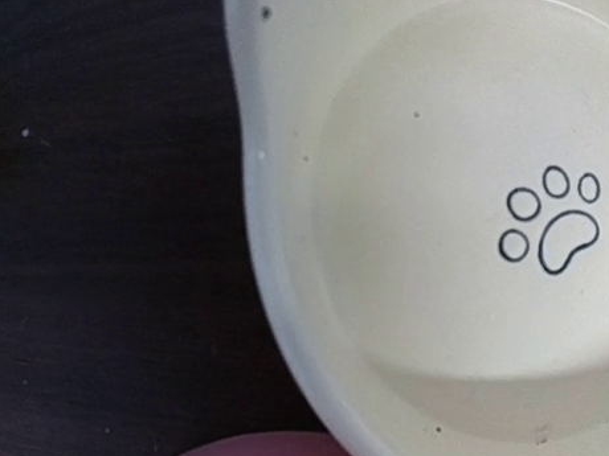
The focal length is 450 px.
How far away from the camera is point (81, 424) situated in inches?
4.16

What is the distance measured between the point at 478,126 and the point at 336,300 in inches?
1.97

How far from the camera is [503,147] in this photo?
0.09m

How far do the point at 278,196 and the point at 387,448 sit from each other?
43mm

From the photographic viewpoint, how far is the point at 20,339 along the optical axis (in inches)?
4.31

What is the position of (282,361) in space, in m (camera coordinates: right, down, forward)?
(-0.005, 0.032, 0.103)

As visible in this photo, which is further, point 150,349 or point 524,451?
point 150,349

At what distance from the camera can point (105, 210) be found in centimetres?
11.0

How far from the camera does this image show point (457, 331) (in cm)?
9.0

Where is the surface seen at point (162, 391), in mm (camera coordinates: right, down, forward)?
(-37, 42, 105)

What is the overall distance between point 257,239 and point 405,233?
3.9 centimetres

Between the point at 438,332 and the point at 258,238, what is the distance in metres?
0.05

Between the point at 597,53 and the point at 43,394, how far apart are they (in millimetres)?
177

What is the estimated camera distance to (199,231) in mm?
107

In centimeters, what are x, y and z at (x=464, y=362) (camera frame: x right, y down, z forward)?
(3.5, 2.9, 8.9)

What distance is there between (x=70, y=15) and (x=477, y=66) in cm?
11.9

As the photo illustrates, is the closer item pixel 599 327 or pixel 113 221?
pixel 599 327

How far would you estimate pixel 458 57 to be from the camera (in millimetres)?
94

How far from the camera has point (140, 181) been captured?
0.11 metres

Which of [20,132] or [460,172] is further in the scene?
[20,132]

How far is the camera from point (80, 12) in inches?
4.62
